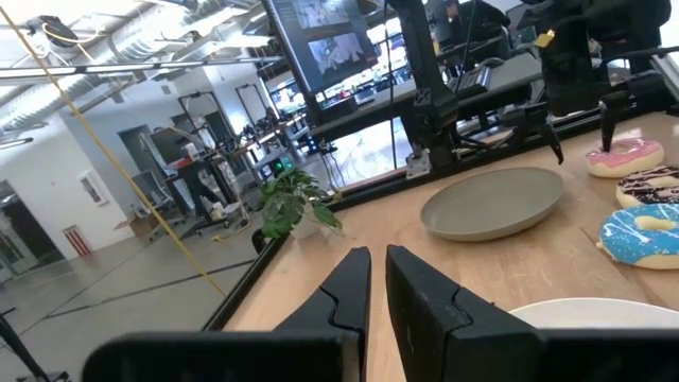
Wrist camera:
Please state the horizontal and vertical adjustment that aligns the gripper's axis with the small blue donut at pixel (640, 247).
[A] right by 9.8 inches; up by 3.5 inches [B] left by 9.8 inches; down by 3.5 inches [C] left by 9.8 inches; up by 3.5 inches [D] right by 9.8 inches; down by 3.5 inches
D
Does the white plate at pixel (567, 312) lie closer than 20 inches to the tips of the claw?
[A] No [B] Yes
B
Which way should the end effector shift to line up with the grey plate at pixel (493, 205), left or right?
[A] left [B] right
B
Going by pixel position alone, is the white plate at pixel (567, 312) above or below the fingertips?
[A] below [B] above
A
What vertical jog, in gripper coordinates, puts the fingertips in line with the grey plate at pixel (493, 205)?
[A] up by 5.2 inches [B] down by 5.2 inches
B
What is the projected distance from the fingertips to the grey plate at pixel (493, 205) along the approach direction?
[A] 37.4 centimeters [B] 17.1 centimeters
A
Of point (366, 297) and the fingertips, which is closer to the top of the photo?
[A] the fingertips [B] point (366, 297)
A
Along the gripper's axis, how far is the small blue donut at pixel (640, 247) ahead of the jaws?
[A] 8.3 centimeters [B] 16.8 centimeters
B
